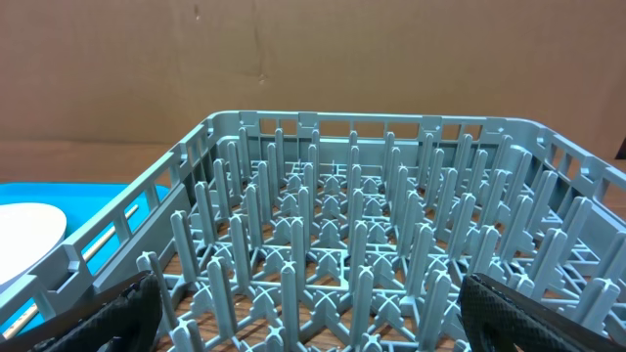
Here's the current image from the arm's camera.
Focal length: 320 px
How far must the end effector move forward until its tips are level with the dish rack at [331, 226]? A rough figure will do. Roughly 23 cm.
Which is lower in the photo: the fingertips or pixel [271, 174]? The fingertips.
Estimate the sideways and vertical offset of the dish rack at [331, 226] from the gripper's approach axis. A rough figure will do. 2 cm to the right / 13 cm down.
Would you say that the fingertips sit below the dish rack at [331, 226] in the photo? Yes.
